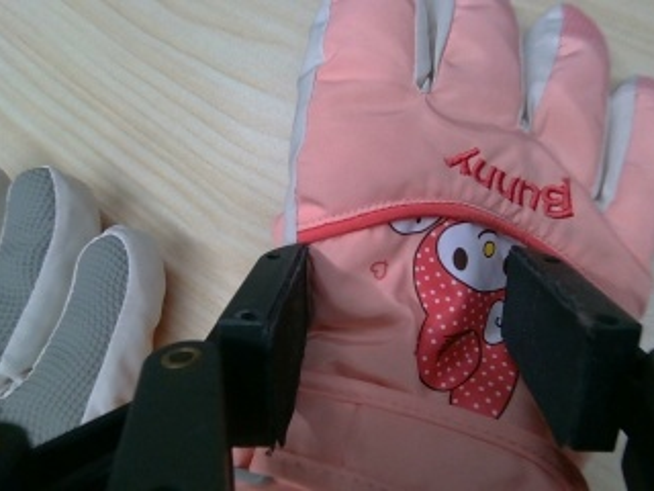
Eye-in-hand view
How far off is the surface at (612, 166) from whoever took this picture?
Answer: 0.101 m
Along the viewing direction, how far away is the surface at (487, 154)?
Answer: 0.095 m
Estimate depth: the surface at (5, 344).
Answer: 0.129 m
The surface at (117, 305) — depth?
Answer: 0.131 m
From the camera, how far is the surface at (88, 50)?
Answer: 0.195 m
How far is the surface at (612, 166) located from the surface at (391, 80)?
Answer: 0.057 m
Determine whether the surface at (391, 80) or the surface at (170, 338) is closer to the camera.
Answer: the surface at (391, 80)
